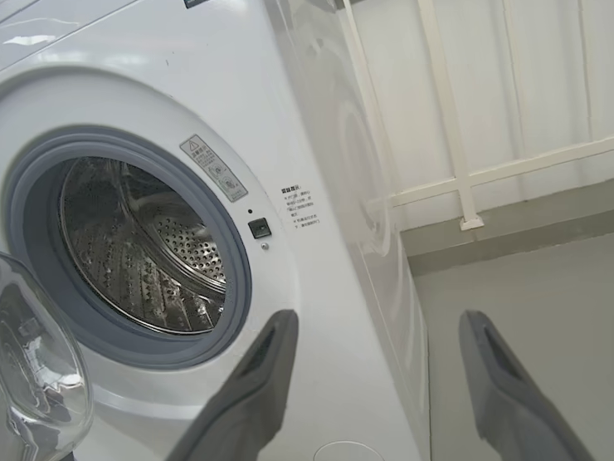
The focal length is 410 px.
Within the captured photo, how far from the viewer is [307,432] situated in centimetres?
54.9

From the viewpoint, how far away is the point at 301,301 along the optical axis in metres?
0.470

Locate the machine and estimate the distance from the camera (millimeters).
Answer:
(350,290), 449 millimeters

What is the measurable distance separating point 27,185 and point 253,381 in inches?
21.41

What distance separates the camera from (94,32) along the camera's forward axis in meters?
0.416

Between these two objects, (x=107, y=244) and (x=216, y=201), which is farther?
(x=107, y=244)

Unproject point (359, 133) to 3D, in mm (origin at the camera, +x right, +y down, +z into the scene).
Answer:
(81, -148, 632)

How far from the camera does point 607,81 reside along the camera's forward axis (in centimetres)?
99.3

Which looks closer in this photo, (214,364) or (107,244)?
(214,364)

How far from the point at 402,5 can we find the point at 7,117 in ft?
3.011

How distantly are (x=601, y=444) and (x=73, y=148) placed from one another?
0.757m

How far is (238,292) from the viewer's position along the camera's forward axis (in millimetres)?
505

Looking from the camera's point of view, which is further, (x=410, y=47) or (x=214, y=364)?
(x=410, y=47)

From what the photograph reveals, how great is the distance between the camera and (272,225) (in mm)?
462

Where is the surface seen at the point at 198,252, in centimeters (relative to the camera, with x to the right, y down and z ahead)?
(-19.6, 4.0, 79.2)

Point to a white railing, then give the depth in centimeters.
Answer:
[581, 140], 106.6 centimeters

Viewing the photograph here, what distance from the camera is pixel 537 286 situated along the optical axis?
892mm

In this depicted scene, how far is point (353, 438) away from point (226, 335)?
217mm

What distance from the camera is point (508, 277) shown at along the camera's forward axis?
971 millimetres
